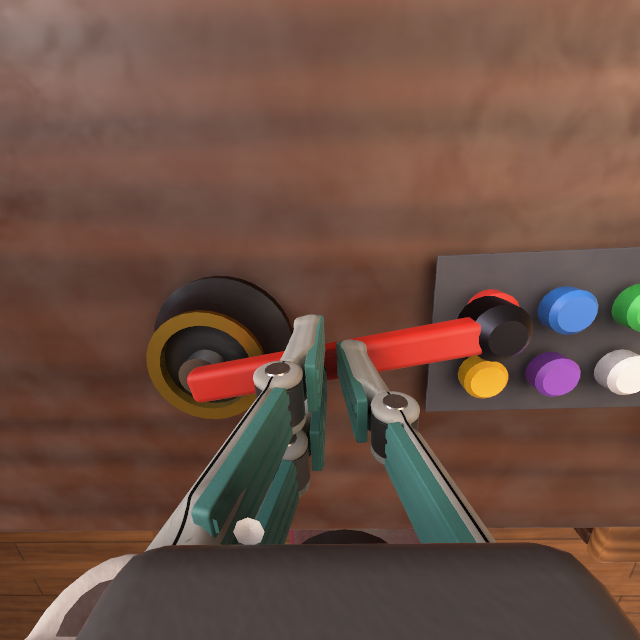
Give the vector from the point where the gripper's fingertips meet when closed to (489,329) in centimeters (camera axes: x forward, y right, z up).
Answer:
(0.8, 7.2, 1.9)

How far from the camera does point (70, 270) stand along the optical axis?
20.4cm

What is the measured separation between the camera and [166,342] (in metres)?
0.178

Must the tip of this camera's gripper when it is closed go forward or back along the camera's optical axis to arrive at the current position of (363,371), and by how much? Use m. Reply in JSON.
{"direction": "back", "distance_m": 0.018}

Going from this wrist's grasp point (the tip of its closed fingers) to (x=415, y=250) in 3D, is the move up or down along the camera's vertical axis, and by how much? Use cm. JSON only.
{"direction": "up", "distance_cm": 6.9}

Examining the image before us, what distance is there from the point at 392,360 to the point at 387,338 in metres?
0.011

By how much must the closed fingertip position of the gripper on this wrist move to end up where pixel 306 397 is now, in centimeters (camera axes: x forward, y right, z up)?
(-2.3, -1.1, -0.4)

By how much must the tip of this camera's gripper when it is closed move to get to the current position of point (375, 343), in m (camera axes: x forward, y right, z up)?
(0.016, 0.021, 0.012)

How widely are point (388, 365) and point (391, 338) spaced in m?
0.014

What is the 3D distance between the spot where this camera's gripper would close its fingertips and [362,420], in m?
0.033

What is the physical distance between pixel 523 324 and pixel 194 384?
162 millimetres

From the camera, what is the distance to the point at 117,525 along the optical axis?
0.933ft

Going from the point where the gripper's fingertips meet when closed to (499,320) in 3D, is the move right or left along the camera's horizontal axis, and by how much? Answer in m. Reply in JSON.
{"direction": "right", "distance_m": 0.076}

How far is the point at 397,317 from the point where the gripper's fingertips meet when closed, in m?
0.095

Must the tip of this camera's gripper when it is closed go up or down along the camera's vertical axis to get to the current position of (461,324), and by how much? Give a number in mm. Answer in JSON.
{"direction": "up", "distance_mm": 22}

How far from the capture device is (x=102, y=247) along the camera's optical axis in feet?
0.649

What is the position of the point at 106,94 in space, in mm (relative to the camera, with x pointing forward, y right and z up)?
(169, -120, 127)

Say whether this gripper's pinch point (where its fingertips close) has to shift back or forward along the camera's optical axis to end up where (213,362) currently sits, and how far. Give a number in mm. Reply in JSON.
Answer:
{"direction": "forward", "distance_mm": 40}

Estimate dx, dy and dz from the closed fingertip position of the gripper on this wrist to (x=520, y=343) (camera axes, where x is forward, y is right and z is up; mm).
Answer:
(9, 87, 13)

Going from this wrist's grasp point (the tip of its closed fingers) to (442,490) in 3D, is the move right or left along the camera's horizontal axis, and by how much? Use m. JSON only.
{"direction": "right", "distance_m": 0.020}
